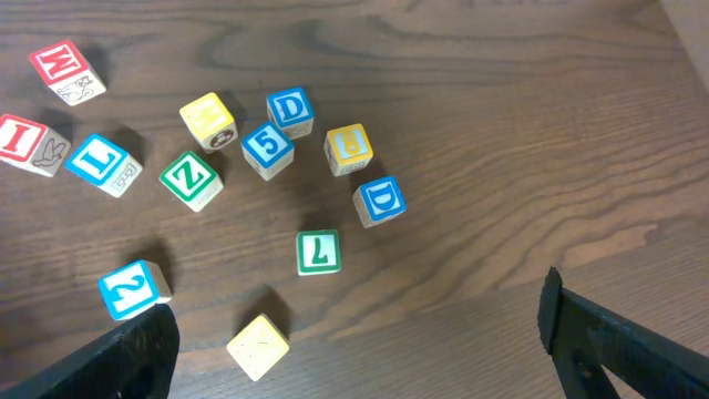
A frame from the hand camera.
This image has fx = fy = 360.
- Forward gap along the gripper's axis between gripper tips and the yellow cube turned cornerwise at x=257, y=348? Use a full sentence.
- Projected onto the approach axis, the distance from the fingertips to the yellow cube turned cornerwise at x=257, y=348 comes to 4.1 inches.
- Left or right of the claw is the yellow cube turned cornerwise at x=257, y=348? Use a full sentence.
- To grasp the yellow cube turned cornerwise at x=257, y=348, the jaws have to slide left.
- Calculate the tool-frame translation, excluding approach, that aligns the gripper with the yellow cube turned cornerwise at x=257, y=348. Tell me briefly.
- Go 2.5 inches to the left and 4.7 inches down.
